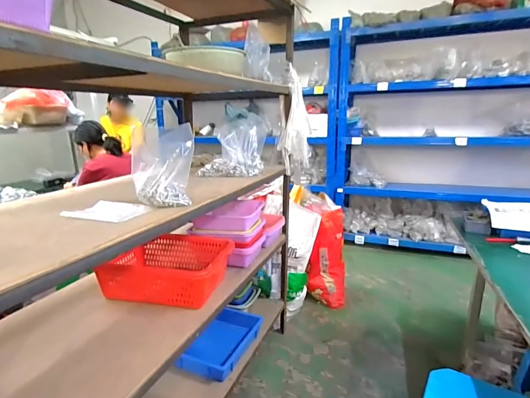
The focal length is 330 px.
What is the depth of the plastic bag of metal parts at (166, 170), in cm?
91.5
